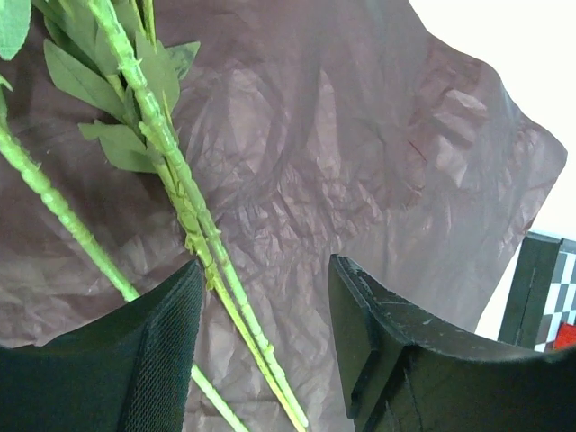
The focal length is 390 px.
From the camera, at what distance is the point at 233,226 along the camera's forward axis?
0.190 m

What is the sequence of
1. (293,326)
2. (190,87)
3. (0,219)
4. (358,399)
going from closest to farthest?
(358,399)
(0,219)
(190,87)
(293,326)

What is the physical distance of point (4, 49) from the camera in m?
0.091

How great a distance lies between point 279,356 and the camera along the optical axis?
0.743 ft

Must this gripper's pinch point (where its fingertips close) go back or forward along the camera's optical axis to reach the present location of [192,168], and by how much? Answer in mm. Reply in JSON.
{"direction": "forward", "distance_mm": 19}

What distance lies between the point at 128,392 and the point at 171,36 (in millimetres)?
135

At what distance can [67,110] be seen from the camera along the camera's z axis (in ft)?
0.437

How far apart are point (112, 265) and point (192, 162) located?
5.4 cm

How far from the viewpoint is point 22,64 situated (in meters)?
0.122

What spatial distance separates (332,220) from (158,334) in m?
0.162

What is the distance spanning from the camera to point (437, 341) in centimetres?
7.2

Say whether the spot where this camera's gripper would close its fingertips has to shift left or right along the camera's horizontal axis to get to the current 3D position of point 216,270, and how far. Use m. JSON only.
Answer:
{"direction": "left", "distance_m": 0.026}

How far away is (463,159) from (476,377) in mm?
270

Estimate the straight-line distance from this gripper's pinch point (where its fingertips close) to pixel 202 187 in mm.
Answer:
51

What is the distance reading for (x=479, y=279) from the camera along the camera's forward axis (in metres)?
0.360

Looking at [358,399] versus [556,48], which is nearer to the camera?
[358,399]

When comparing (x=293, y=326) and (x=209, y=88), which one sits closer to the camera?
(x=209, y=88)

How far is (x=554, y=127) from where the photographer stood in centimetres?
46.0

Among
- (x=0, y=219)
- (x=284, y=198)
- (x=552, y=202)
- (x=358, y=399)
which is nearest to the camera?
(x=358, y=399)

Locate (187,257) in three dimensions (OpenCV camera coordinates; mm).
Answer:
(-46, 19, 176)

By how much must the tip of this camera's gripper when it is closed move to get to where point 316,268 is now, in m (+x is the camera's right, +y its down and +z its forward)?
(0.024, 0.012, 0.084)

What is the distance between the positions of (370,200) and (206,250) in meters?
0.122

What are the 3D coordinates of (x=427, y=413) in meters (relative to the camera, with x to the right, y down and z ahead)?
(0.022, 0.031, 0.062)

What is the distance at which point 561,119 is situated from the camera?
471 millimetres

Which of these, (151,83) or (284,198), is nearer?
(151,83)

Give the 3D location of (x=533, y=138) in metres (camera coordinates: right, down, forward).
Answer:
(0.209, -0.066, 0.339)

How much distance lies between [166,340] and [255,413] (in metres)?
0.159
